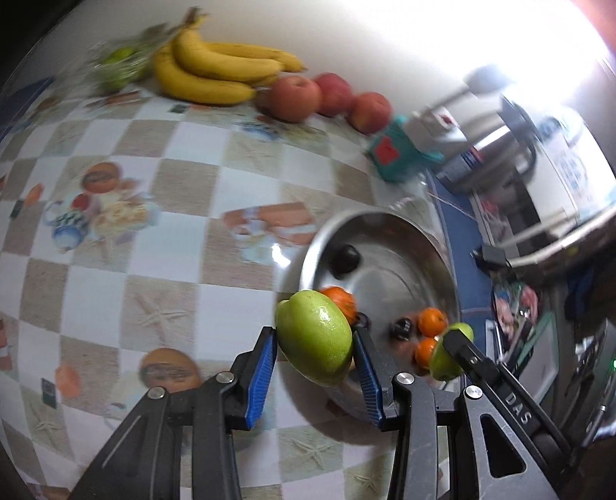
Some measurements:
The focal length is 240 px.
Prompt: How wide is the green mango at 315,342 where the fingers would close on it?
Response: 1.4 inches

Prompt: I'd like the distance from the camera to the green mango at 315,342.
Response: 4.0 inches

